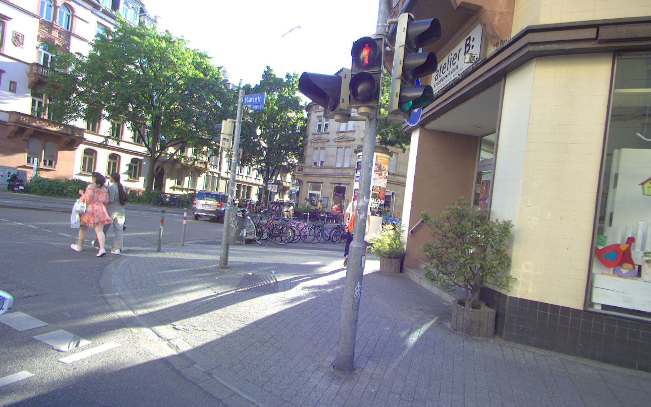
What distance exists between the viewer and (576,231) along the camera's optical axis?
146 inches

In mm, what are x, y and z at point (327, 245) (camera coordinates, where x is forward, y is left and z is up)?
(14062, -21, -1331)

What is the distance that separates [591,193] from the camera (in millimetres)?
3688

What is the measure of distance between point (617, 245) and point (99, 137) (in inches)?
1544

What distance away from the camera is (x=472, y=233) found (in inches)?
160

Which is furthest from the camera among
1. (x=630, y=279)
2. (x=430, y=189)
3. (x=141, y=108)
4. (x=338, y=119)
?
(x=141, y=108)

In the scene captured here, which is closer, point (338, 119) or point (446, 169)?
point (338, 119)

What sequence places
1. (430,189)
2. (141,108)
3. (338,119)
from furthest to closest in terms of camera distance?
1. (141,108)
2. (430,189)
3. (338,119)

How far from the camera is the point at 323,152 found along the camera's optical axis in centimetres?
3655

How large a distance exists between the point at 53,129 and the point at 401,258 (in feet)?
108

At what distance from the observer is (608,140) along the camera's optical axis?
11.7 feet

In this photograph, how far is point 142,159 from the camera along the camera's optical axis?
37.3 metres

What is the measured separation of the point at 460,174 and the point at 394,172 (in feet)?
90.6

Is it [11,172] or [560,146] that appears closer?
[560,146]

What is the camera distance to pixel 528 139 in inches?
154

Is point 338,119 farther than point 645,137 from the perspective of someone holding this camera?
No

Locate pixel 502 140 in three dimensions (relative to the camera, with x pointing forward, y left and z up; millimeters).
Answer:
(4372, -2297, 909)

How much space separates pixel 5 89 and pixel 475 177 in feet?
113

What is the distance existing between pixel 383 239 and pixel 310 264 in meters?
7.95

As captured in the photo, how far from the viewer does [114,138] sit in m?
34.0

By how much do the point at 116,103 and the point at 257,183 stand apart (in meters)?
36.5

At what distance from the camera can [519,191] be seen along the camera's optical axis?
397 cm

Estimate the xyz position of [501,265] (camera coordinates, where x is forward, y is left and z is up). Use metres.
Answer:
(4.07, -2.13, -0.61)
